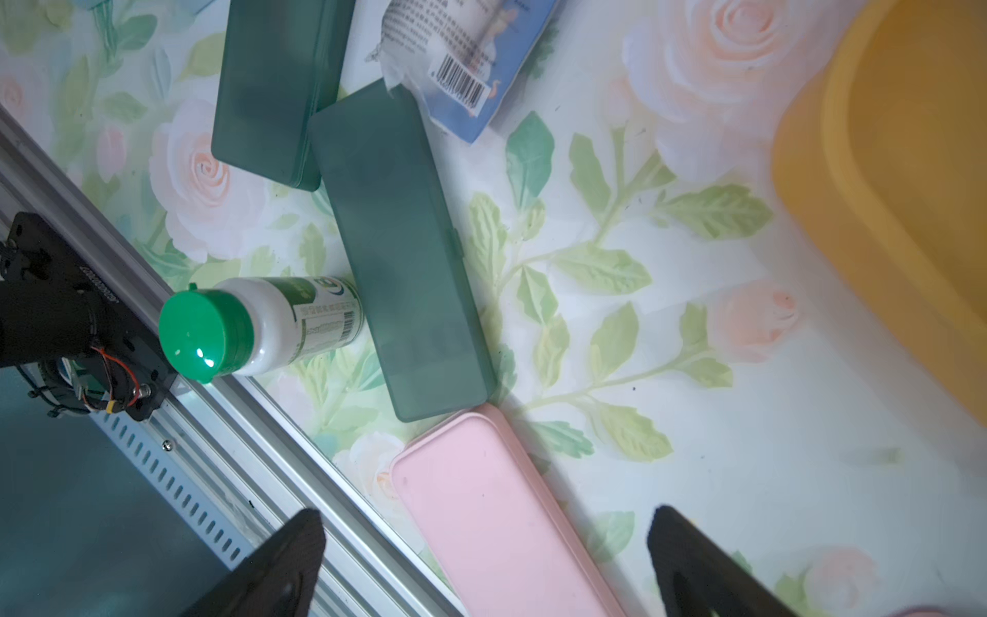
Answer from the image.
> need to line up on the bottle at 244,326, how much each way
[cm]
left by 11.8 cm and up by 1.1 cm
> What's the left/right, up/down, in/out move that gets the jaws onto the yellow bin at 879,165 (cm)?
right by 20.2 cm, up by 7.6 cm and forward by 13.2 cm
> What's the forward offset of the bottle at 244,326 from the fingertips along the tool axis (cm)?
~8.6 cm
